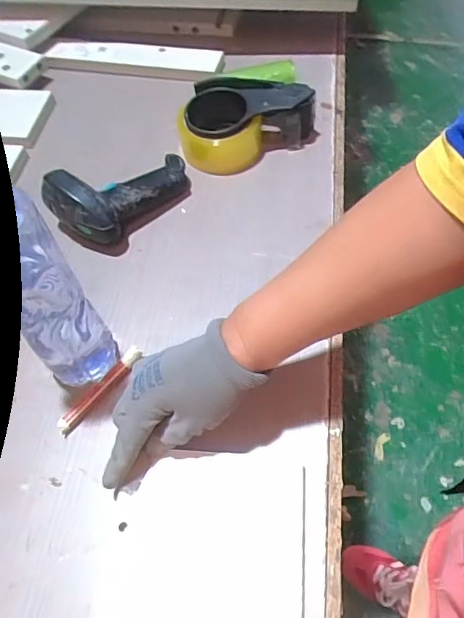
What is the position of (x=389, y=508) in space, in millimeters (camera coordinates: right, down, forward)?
(364, 461, 1135)

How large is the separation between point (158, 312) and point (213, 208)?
0.483ft

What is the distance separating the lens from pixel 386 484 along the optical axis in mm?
1165

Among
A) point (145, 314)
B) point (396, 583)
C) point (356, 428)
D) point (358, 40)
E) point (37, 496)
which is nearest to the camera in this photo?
point (37, 496)

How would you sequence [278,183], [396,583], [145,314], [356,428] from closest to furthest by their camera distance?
[145,314], [278,183], [396,583], [356,428]

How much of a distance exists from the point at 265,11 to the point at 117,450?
641 millimetres

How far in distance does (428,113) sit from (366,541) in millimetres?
1703

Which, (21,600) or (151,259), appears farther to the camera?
(151,259)

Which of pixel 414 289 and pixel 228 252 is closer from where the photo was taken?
pixel 414 289

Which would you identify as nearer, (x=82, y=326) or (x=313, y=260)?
(x=313, y=260)

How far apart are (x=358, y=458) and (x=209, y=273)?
2.780 ft

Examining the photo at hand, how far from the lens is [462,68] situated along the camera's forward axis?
2.305m

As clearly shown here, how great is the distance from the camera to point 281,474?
0.409 meters

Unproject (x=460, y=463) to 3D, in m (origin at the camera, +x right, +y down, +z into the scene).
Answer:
(0.548, 0.370, 1.176)

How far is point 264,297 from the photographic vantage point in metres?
0.353

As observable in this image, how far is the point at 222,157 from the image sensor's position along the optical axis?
1.961 feet

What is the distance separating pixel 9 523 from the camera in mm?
401

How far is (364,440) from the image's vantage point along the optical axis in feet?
4.005

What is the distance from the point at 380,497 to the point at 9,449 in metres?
0.952

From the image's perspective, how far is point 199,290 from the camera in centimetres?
52.3

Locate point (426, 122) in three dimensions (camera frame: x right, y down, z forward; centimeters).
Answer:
(78.9, -75.7, 199.3)

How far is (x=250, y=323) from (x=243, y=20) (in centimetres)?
57.1

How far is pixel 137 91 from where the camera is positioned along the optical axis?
2.356 ft
